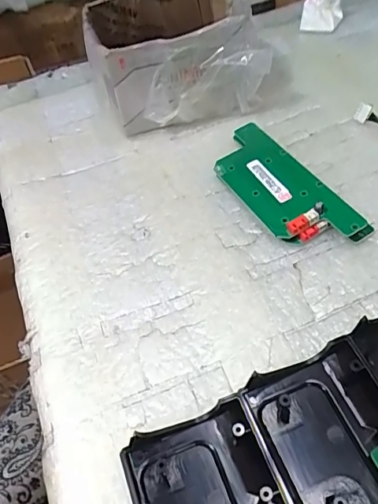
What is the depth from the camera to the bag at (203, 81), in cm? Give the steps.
Opposite edges: (124, 128), (271, 46)
Real size across the line of sight ≈ 13.5 cm
Size in the image = √((271 - 124)² + (128 - 46)²) = 168 px
Focal length ≈ 470 px
Depth = focal length · real size / size in the image = 470 · 13.5 / 168 = 37.8 cm
